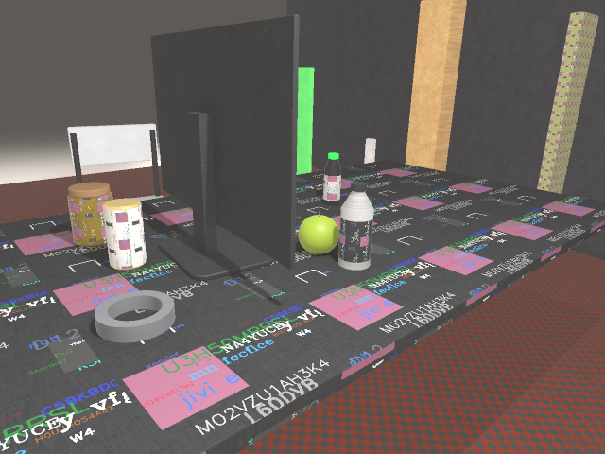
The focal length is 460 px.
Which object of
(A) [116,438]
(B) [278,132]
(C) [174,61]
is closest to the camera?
(A) [116,438]

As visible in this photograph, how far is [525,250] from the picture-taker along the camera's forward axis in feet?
3.237

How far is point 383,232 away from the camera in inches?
42.45

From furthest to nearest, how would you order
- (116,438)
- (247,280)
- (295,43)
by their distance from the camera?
(247,280), (295,43), (116,438)

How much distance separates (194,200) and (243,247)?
0.454 ft

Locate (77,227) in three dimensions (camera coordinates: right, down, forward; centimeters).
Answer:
(-46.1, 0.1, 93.1)

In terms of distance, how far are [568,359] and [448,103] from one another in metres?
1.214

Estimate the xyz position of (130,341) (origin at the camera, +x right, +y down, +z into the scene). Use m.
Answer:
(-0.234, 0.157, 0.622)

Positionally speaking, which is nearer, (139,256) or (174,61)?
(139,256)

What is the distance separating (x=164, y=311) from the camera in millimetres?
656

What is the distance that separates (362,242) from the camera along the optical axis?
0.850m

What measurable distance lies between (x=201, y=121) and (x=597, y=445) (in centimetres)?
159.4

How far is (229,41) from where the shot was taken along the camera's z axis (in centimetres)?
72.0

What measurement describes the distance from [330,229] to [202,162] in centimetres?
27.7

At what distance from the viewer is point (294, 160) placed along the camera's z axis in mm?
634

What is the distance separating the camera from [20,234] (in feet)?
3.324

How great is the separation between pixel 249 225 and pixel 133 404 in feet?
1.133

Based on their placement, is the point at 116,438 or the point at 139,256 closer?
the point at 116,438

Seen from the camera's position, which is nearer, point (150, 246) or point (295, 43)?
point (295, 43)

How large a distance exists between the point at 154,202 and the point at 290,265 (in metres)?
0.721

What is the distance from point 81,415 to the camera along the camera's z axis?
1.606 feet

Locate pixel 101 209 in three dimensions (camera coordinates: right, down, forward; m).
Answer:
(-0.411, -0.036, 0.931)

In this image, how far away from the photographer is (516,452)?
4.732 ft
